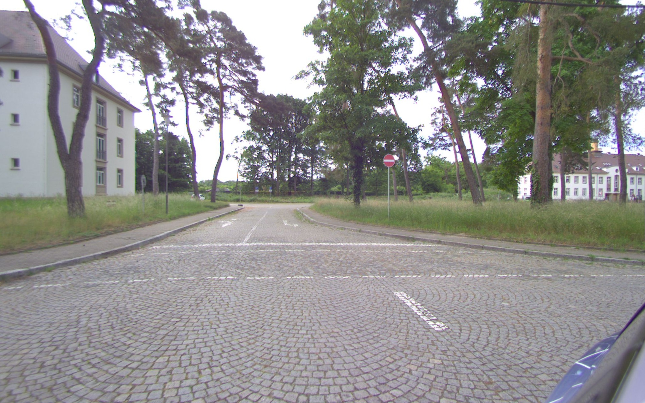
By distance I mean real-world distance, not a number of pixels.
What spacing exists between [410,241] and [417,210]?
330cm

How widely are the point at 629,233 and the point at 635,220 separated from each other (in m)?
0.46

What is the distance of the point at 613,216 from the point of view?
10.4 m

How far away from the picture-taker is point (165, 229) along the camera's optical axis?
13182 millimetres

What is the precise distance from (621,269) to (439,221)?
6.43 meters

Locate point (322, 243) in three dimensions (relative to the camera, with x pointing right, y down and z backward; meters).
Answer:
(0.14, 1.37, -10.25)

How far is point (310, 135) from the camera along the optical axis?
69.9 feet

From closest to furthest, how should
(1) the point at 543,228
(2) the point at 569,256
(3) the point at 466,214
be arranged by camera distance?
(2) the point at 569,256
(1) the point at 543,228
(3) the point at 466,214

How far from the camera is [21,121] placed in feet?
89.1

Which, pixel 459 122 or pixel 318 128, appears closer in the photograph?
pixel 318 128

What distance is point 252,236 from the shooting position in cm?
1203

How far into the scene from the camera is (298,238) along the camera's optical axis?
457 inches

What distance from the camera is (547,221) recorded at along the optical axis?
1136cm

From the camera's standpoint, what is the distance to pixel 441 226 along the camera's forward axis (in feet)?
43.2

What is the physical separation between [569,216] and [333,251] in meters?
8.20

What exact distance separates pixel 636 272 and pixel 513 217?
4.93 m

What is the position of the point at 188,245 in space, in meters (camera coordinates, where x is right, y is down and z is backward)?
(-3.88, 1.39, -10.01)

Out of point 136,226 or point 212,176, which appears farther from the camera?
point 212,176

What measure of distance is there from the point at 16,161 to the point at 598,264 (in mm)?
37767

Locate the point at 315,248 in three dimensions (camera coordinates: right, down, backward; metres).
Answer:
(-0.08, 1.37, -9.40)

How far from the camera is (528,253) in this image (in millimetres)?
9527

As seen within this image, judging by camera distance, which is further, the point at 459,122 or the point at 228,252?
the point at 459,122

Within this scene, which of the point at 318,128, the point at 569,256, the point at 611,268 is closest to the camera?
the point at 611,268
